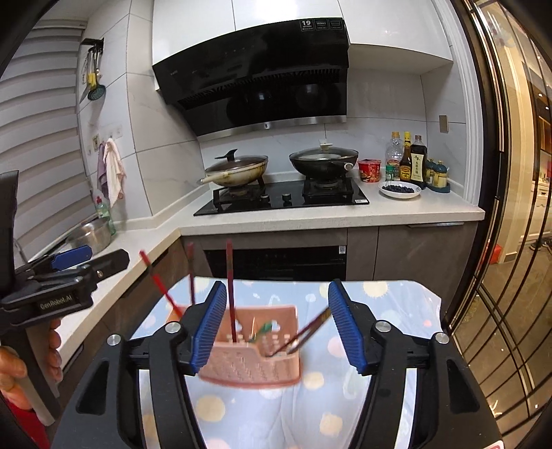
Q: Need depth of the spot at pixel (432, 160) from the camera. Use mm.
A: Roughly 861 millimetres.
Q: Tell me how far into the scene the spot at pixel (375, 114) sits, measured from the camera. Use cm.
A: I'd say 100.2 centimetres.
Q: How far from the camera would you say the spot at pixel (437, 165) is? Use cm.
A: 80.4 centimetres, roughly.
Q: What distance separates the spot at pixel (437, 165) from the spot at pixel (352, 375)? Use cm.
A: The distance is about 101.7 centimetres.
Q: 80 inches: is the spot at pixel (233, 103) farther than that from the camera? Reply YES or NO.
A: NO
